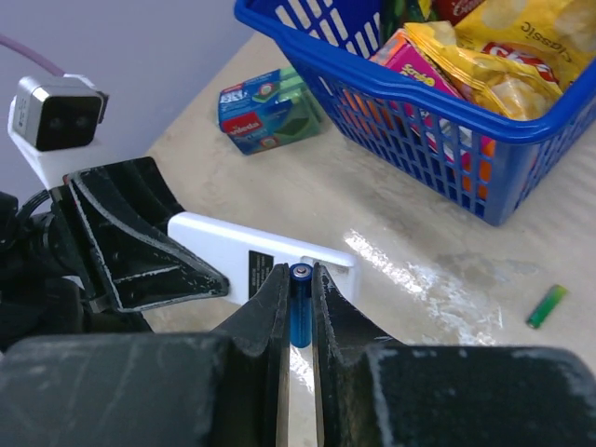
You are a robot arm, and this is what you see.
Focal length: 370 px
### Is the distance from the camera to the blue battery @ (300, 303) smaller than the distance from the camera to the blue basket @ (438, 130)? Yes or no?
Yes

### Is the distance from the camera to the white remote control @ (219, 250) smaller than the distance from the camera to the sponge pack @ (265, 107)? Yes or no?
Yes

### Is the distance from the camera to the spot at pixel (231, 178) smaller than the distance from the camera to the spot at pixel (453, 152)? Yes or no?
No

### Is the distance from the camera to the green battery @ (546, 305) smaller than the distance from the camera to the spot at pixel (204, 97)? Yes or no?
Yes

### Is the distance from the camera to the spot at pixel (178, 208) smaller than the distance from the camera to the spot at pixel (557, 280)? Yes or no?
Yes

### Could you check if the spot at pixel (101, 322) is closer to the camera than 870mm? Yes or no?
Yes

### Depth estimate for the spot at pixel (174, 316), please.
469mm

